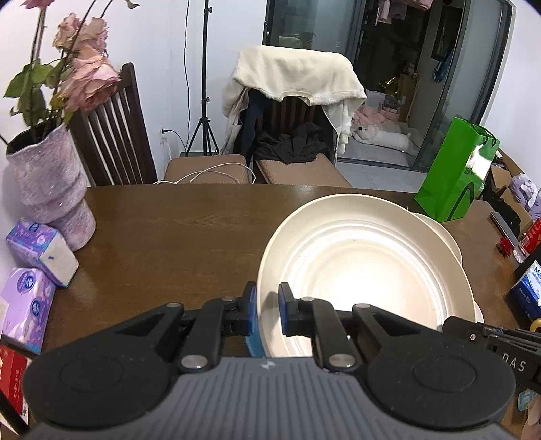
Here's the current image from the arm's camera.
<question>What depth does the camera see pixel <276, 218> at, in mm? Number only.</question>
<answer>530</answer>
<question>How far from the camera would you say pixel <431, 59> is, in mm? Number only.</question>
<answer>2537</answer>
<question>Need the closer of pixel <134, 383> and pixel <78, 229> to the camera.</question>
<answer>pixel <134, 383></answer>
